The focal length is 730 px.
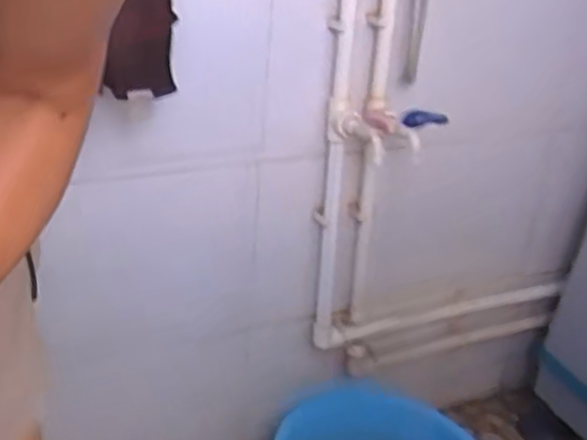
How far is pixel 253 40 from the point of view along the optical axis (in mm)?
1083

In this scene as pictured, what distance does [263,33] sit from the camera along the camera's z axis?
1.073 m

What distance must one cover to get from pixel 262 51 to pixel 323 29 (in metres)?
0.095

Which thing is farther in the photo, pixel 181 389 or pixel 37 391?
pixel 181 389

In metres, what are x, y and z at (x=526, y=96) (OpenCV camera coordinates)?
(0.450, -0.244, 1.511)

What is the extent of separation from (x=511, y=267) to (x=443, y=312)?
0.486 ft

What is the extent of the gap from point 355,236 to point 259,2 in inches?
16.40

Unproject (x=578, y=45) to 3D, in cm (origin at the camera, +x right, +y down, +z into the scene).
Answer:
(52.4, -32.8, 144.9)

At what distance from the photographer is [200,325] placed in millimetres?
1352

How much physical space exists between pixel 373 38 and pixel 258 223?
1.153 ft

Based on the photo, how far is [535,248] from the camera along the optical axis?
142.6cm

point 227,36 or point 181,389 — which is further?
point 181,389

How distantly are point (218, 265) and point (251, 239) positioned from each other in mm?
87

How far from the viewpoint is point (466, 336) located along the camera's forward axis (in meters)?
1.446

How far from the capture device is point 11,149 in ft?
1.260

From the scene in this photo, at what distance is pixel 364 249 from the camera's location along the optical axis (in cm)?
125.5

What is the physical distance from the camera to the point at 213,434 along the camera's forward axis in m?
1.364

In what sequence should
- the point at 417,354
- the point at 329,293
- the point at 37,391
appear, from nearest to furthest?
the point at 37,391, the point at 329,293, the point at 417,354

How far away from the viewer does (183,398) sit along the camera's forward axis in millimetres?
1369

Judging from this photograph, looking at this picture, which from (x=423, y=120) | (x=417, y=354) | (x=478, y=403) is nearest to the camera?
(x=423, y=120)

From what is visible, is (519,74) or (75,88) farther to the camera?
(519,74)

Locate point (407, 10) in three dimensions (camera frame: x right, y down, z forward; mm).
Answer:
(162, -302, 1076)

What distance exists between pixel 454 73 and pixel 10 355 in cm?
125.5
